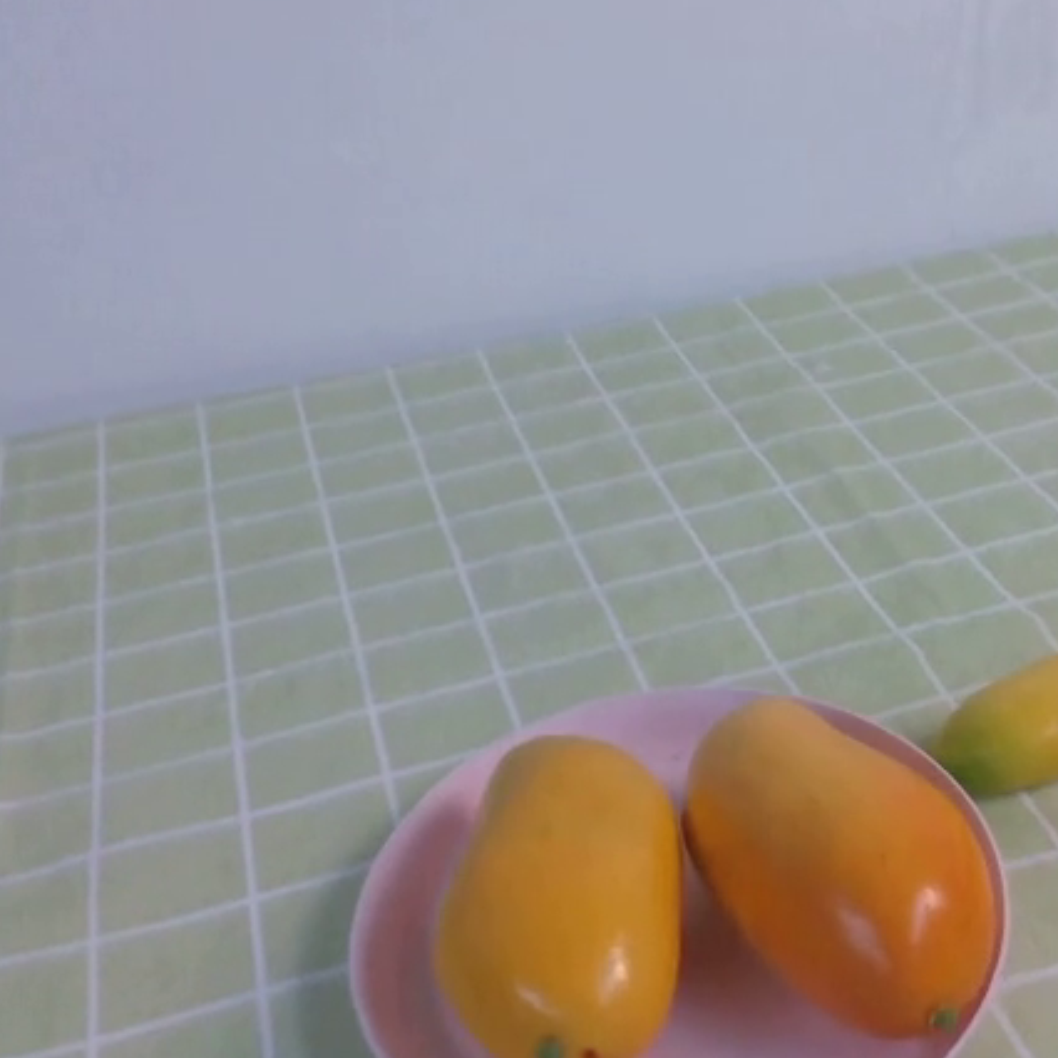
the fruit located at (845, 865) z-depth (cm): 38.8
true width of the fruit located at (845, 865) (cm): 6.6
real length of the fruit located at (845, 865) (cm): 10.2
